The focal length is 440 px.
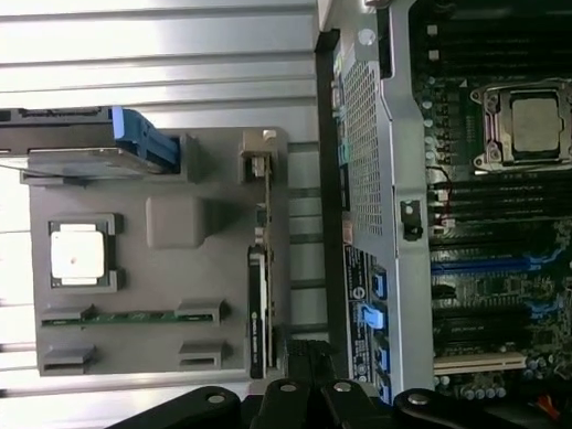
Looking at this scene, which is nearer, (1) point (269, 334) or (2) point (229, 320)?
(1) point (269, 334)

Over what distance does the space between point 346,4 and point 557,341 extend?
327 millimetres

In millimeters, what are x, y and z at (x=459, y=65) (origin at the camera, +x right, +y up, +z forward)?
(145, 124, 361)

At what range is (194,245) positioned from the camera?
0.771 feet

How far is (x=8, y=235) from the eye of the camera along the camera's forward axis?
37.2 centimetres

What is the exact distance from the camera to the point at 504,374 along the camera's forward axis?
366 millimetres

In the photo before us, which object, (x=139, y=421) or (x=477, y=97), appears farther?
(x=477, y=97)

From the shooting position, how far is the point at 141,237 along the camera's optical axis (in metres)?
0.370

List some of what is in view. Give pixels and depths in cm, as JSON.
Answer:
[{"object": "open computer case", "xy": [361, 116], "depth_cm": 27.6}, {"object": "RAM stick", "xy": [125, 318], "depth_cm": 35.2}, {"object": "hard drive", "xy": [70, 132], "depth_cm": 22.0}, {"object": "gpu", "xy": [257, 293], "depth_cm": 29.9}, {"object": "processor chip", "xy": [81, 256], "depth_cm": 35.3}, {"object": "motherboard", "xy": [510, 204], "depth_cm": 36.6}]

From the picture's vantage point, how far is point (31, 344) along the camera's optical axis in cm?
37.5

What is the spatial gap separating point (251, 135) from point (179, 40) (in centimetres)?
17.8

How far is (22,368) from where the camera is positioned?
37.5 cm

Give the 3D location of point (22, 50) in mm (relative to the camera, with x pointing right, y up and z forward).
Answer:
(-226, 141, 373)

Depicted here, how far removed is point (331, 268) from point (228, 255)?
0.089 m

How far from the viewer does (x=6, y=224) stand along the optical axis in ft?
1.222

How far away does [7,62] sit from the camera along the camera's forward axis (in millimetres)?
372

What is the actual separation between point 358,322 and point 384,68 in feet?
0.716

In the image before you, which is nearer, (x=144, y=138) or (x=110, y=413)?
(x=144, y=138)
